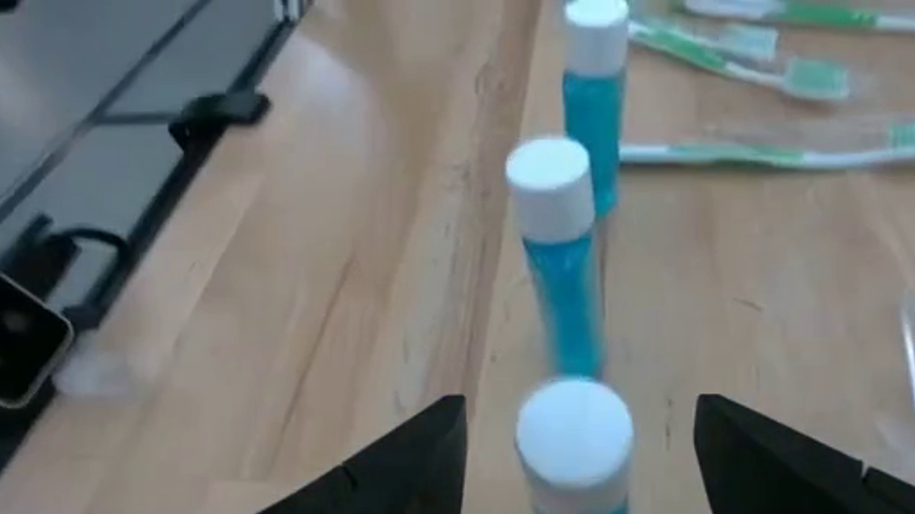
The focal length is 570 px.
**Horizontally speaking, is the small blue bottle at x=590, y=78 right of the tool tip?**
yep

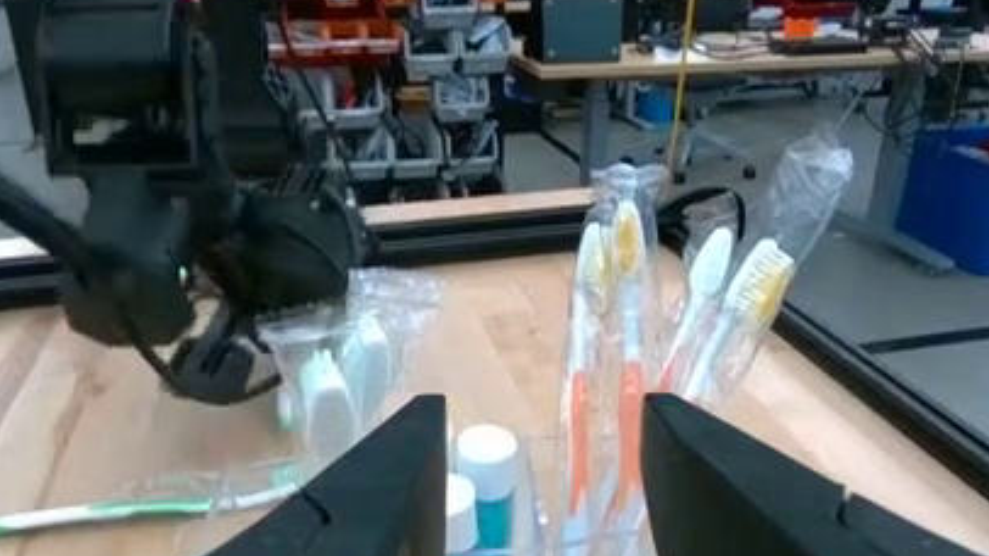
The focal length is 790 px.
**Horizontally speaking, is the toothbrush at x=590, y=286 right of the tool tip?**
yep

